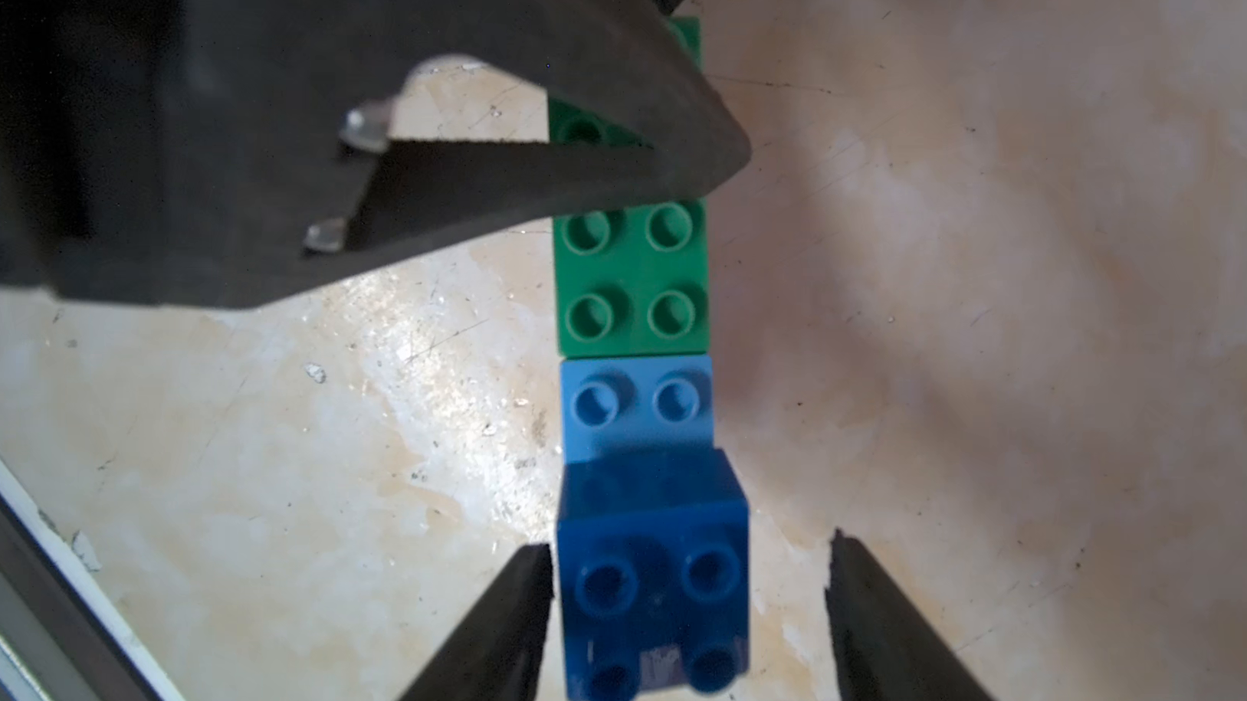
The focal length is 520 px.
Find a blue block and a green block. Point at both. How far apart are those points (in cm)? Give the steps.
Blue block: at (655, 511), depth ≈ 9.0 cm
Green block: at (629, 255), depth ≈ 10.8 cm
Offset across the image ≈ 4.3 cm
Depth offset = 10.8 − 9.0 = 1.8 cm
Straight-line distance = √(offset across the image² + depth offset²) = √(4.3² + 1.8²) = 4.7 cm
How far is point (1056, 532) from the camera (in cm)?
18.9
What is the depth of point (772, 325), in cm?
18.7
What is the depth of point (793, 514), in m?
0.188
